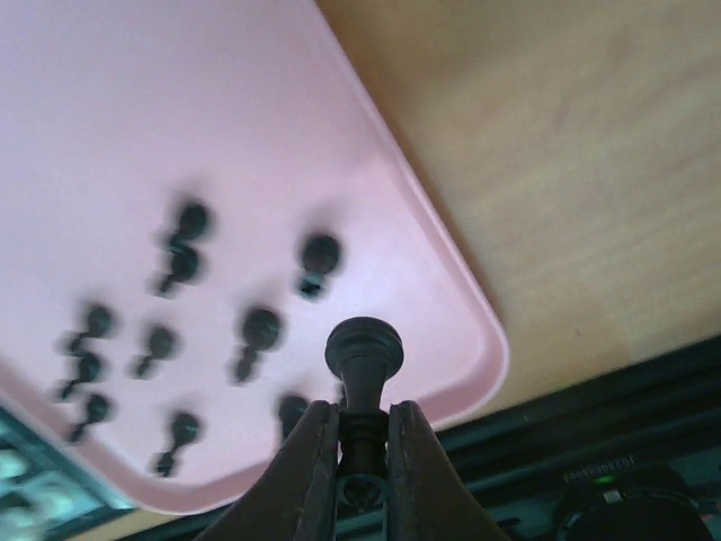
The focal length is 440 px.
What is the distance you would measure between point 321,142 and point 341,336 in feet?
0.250

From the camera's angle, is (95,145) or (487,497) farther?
(487,497)

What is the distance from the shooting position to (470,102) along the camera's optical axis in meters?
0.146

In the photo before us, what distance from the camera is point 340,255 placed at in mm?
170

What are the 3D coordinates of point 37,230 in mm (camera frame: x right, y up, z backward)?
(-132, 16, -178)

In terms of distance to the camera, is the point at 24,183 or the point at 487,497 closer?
the point at 24,183

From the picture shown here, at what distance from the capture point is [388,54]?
0.141 metres

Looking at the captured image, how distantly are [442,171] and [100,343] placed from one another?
6.71 inches

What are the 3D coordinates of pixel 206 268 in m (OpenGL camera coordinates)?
(-0.063, 0.000, -0.180)

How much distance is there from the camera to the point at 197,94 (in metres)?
0.149

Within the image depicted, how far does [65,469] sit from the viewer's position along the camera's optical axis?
228 mm

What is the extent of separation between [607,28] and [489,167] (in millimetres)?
53

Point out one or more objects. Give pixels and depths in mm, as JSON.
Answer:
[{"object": "pink tray", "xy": [225, 102], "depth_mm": 150}]

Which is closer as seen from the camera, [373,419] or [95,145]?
[373,419]

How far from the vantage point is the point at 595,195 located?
0.516 ft

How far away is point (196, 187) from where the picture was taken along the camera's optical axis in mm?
164

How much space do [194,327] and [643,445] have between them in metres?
0.217

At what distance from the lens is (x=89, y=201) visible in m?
0.170
